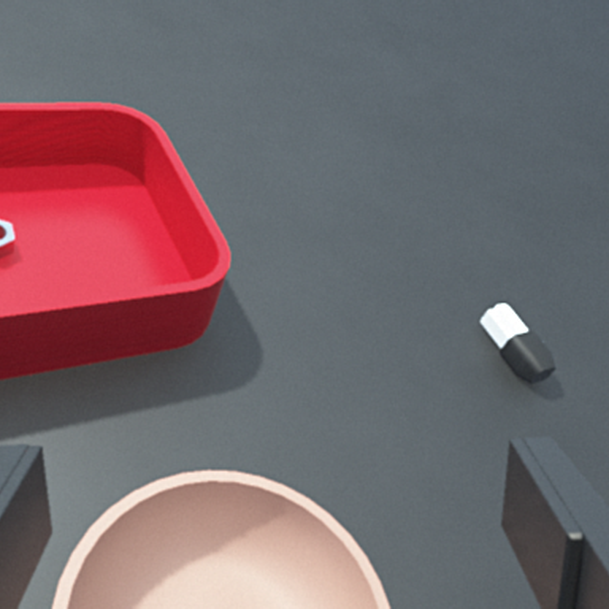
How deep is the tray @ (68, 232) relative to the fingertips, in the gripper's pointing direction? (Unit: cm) Approximately 15.3 cm.
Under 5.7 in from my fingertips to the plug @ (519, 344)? No.
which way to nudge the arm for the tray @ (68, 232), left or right Left, that's it.
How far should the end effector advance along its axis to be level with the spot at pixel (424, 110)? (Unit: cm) Estimated 32.2 cm.
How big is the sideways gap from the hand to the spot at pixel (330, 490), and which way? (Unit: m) Approximately 0.017 m to the right.
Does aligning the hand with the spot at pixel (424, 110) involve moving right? Yes.
